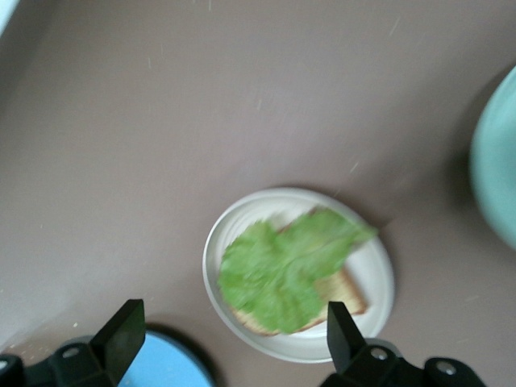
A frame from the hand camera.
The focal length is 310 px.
how much do we shift the wrist sideways to center the fingers on the lettuce at (x=277, y=271)
(in centimetres) No need to be exact. right 3 centimetres
How should I move, left or right, to get my gripper in line with the bread at (x=344, y=293)? right
What's the forward offset of the lettuce at (x=277, y=271) from the fingertips along the tool axis (centimetres)? No need to be exact. ~16 centimetres
By how much should the gripper move forward to bring its tips level with the bread at (x=344, y=293) (centimetres)? No need to be exact. ~14 centimetres
